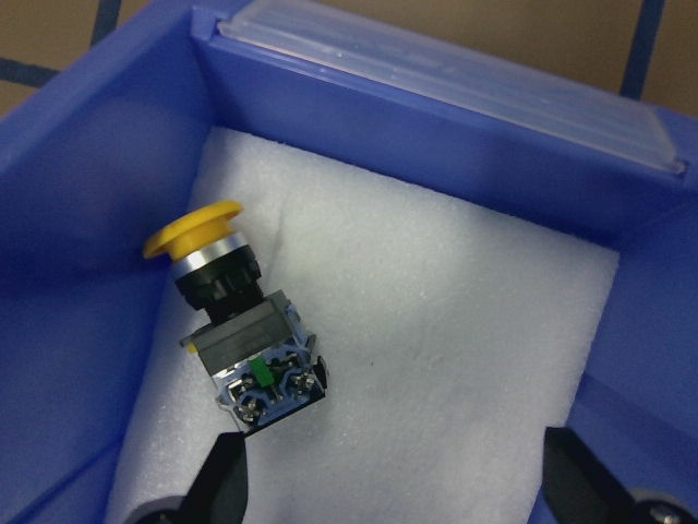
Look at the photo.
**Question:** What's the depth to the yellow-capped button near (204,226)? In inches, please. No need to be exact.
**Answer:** I'd estimate 7 in.

